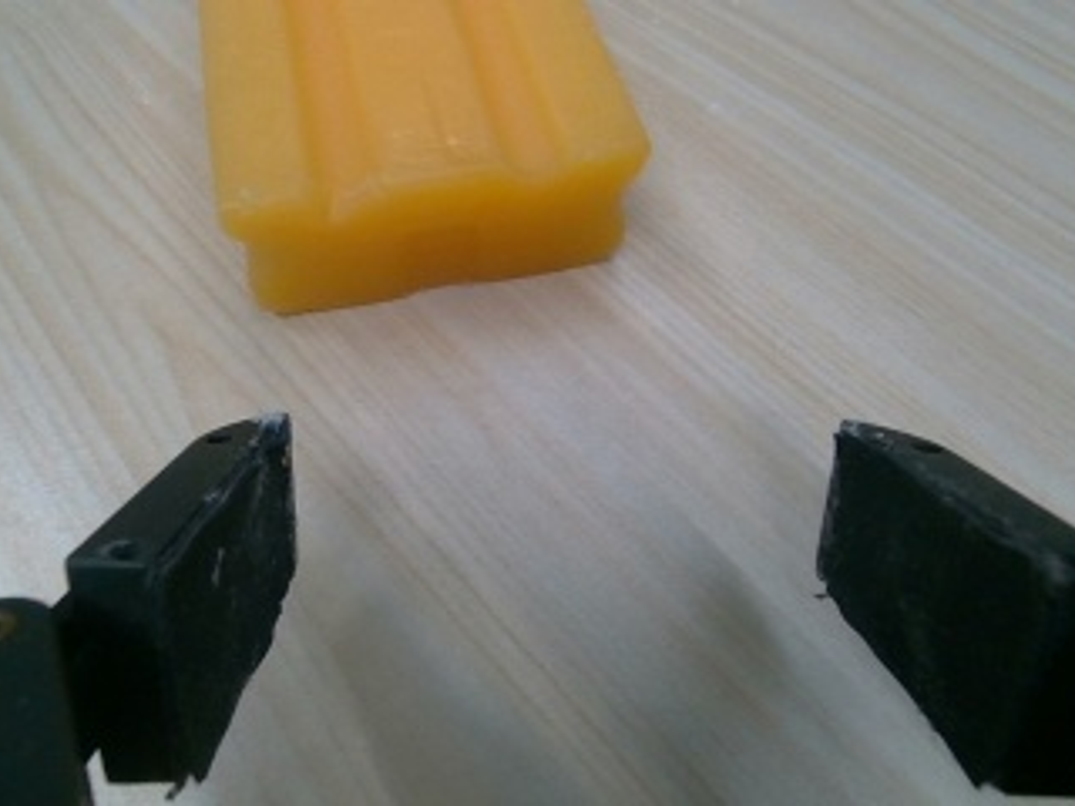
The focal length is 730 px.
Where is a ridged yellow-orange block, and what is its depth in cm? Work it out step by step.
Location: (431, 146)
Edge pixels: (213, 156), (646, 156)
Apparent size = 646 - 213 = 433 px
True size ≈ 7.1 cm
Depth = focal length * true size / apparent size = 730 * 7.1 / 433 = 12.0 cm
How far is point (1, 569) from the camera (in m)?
0.117
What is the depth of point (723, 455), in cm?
13.0
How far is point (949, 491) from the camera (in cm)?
7.3
